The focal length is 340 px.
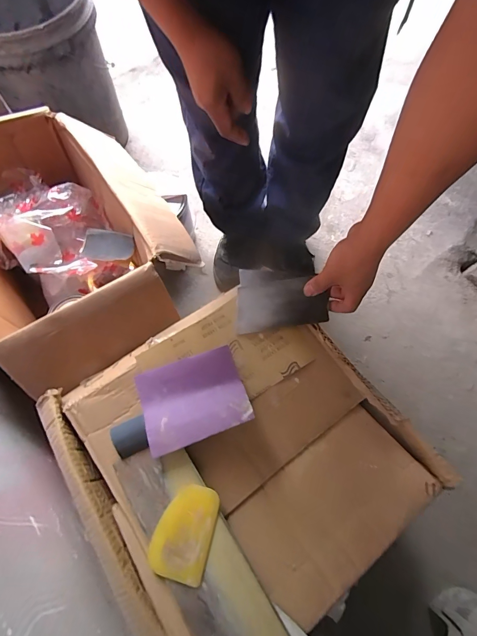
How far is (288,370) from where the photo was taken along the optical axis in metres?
0.50

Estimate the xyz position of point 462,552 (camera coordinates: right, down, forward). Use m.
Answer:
(0.458, 0.480, 0.690)

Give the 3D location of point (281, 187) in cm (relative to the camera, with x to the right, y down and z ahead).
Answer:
(9.1, -27.8, 72.0)

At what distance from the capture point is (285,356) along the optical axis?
0.50 meters

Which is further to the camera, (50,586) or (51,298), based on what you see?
(51,298)

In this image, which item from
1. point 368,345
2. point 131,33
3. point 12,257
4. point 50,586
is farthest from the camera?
point 131,33

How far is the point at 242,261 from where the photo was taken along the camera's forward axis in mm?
847

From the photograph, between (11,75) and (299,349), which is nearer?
(299,349)

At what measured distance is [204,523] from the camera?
40.4cm

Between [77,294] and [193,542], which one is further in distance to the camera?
[77,294]

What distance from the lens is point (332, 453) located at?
47.0cm

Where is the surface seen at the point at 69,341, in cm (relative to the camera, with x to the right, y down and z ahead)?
(-24.1, 3.3, 47.9)

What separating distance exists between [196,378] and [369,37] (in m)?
0.52

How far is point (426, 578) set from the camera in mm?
687

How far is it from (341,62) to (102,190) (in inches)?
18.78

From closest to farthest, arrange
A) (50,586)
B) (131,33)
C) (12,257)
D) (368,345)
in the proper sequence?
(50,586) < (12,257) < (368,345) < (131,33)

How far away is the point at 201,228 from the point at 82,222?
1.048 feet

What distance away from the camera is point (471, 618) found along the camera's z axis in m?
0.59

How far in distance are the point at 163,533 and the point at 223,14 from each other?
62.2 cm

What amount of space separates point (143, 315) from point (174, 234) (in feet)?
0.56

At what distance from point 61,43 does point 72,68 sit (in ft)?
0.25

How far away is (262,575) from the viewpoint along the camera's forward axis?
39.9cm

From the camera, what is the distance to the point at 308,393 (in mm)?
491
